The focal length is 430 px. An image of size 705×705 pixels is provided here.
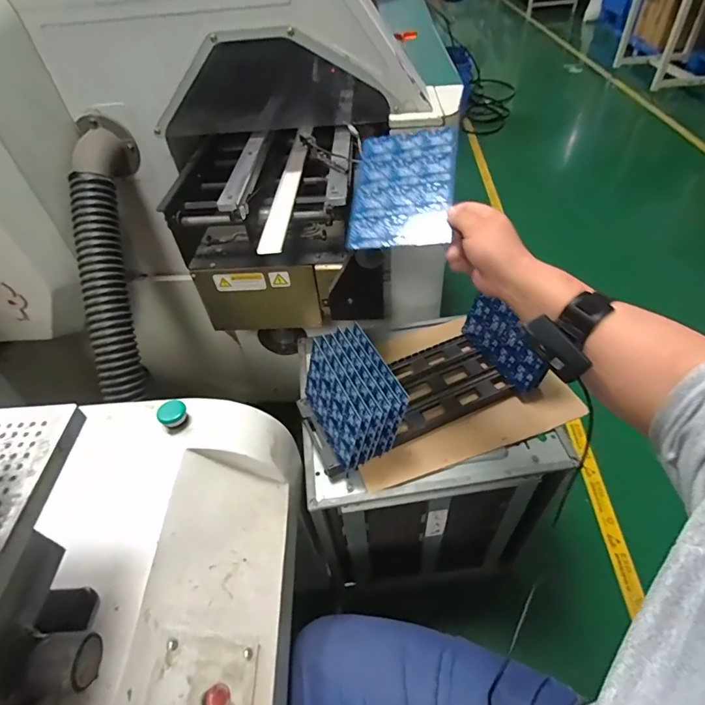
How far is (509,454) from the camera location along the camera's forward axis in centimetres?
73.7

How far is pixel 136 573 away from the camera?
0.456m

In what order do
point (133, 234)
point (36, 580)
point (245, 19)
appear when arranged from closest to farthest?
point (36, 580) < point (245, 19) < point (133, 234)

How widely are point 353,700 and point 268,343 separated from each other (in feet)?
2.890

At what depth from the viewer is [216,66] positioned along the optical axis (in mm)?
1486

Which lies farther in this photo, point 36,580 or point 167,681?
point 167,681

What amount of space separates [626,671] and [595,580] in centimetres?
98.9

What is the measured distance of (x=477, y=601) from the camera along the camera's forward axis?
41.08 inches

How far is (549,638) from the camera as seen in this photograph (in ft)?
3.369

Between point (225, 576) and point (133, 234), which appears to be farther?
point (133, 234)

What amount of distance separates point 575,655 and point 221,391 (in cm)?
117.2

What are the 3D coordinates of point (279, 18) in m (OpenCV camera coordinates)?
(-0.121, -0.556, 0.711)

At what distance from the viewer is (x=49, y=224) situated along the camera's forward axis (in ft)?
2.480

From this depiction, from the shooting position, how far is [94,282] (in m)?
0.780

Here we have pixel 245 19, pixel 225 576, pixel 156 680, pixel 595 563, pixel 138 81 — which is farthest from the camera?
pixel 595 563

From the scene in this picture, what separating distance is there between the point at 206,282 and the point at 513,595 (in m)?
1.003

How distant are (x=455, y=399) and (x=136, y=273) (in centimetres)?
83.9

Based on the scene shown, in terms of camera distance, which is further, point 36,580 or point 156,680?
point 156,680

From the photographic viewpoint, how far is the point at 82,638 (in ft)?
0.944

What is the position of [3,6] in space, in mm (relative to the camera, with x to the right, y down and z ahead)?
(-558, -552, 682)

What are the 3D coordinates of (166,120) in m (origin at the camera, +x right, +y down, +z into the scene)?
(-0.357, -0.446, 0.820)

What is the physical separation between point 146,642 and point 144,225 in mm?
867

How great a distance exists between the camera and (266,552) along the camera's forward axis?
0.555m
